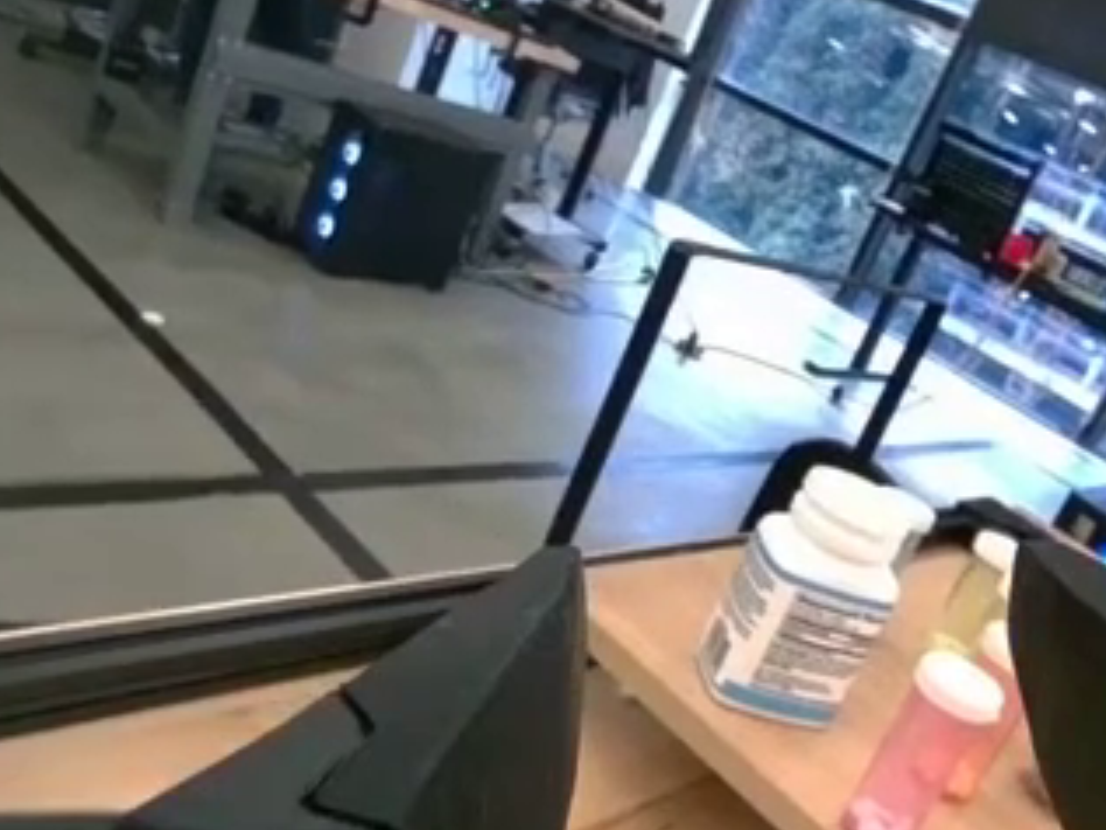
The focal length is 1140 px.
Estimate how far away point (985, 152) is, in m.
4.404
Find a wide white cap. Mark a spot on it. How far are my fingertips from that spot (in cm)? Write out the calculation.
Where the fingertips would meet: pixel (799, 599), depth ≈ 11.0 cm
Wide white cap: pixel (957, 684), depth ≈ 33.5 cm
Ahead = object depth − fingertip depth = 33.5 − 11.0 = 22.5 cm
Right of the fingertips ≈ 6.8 cm
Down from the fingertips ≈ 6.5 cm
Straight-line distance = √(ahead² + right² + down²) = √(22.5² + 6.8² + 6.5²) = 24.4 cm
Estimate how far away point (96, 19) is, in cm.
398.9
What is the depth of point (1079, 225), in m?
4.381
